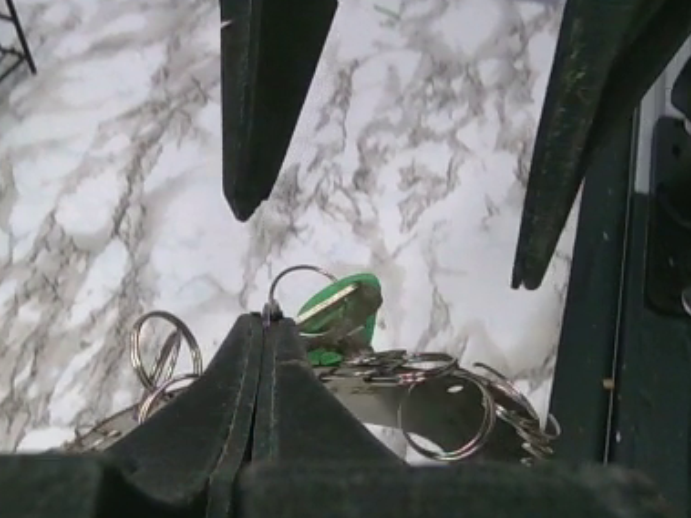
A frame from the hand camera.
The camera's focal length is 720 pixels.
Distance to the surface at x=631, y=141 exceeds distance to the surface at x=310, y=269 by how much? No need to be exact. 10 centimeters
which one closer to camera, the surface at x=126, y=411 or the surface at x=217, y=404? The surface at x=217, y=404
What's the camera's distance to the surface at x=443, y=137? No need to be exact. 57 centimeters
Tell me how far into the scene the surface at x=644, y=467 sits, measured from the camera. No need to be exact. 41 centimeters
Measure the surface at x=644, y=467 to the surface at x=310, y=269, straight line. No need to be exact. 23 centimeters
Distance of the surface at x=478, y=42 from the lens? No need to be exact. 65 centimeters
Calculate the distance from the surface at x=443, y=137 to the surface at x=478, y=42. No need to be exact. 14 centimeters
